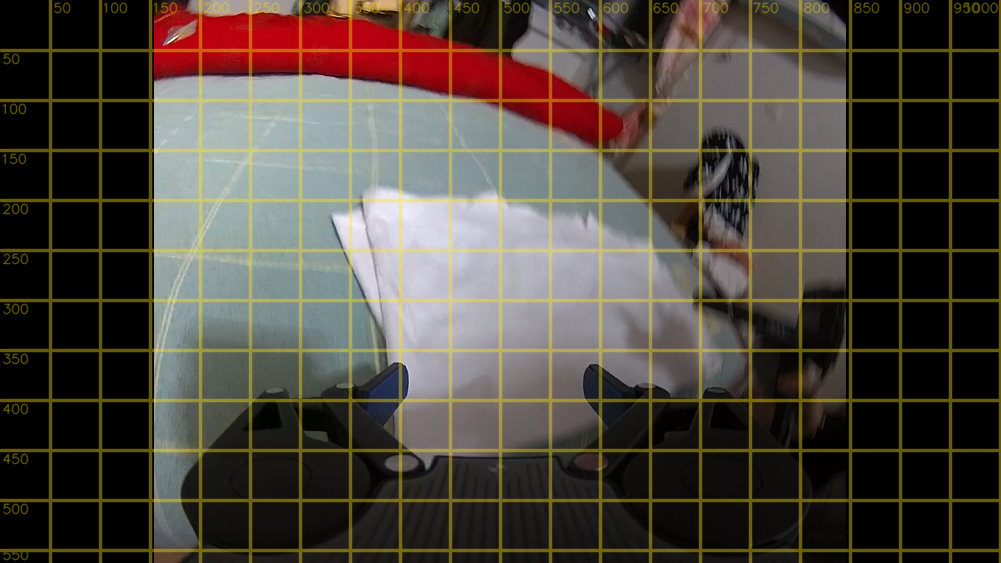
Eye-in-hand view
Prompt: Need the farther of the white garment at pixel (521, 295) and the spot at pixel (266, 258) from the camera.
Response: That's the white garment at pixel (521, 295).

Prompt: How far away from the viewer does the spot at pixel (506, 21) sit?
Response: Roughly 44.4 in from the viewpoint.

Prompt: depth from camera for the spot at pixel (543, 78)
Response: I'd estimate 31.5 in.

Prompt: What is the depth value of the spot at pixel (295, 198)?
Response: The spot at pixel (295, 198) sits about 8.4 in away.

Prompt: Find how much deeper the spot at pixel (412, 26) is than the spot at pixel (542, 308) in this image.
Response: 41.3 in more distance.

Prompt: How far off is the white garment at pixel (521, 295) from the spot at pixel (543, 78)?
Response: Around 33.2 in.

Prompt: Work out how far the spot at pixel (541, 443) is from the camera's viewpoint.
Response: About 7.1 in.

